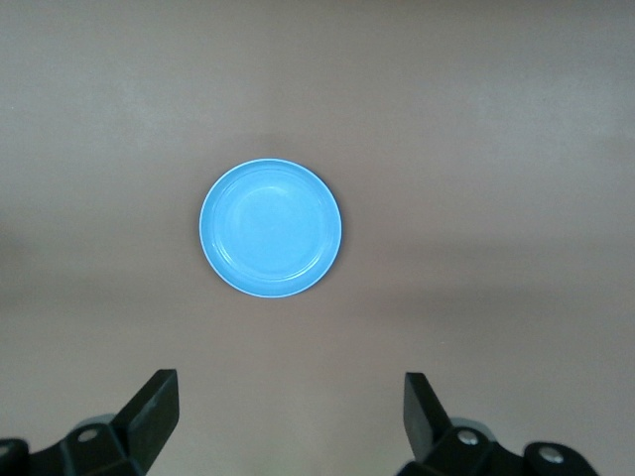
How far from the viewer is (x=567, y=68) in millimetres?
527

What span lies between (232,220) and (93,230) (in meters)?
0.207

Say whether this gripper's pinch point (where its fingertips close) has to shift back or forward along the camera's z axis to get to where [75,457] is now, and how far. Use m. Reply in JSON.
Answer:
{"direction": "back", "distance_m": 0.067}

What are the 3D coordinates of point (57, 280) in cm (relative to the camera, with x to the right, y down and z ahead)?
(-39.6, 6.1, 57.3)

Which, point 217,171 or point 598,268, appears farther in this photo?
point 598,268

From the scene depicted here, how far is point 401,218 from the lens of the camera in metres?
0.563

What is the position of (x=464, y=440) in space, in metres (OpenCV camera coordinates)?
(0.039, 0.054, 0.102)

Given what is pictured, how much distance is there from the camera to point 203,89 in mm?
525

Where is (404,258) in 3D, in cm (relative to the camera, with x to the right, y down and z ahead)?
(12.6, 2.8, 57.5)

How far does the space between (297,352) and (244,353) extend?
0.082 meters

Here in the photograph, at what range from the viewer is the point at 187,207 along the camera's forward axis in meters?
0.556

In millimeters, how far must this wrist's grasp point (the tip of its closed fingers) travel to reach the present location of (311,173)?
396

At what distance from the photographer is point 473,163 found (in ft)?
1.804

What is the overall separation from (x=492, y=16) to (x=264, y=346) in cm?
57.4

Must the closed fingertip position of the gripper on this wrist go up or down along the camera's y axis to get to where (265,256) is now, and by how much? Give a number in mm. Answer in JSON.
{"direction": "up", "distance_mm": 35}

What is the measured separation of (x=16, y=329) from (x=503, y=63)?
2.688 feet

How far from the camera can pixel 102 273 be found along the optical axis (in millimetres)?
573

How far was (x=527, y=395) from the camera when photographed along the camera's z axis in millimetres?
621

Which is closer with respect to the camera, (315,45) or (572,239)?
(315,45)

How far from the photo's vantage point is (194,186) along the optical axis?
55.0 cm

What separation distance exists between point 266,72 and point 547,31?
386 millimetres

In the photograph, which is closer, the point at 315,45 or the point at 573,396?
the point at 315,45

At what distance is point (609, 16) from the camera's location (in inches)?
20.28

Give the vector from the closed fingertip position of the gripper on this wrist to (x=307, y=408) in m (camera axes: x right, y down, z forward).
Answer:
(-0.010, 0.214, 0.456)

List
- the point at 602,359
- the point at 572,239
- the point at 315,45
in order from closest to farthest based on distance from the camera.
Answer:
the point at 315,45 < the point at 572,239 < the point at 602,359

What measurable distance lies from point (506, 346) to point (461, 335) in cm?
7.6

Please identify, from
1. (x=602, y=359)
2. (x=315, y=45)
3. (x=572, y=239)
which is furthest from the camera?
(x=602, y=359)
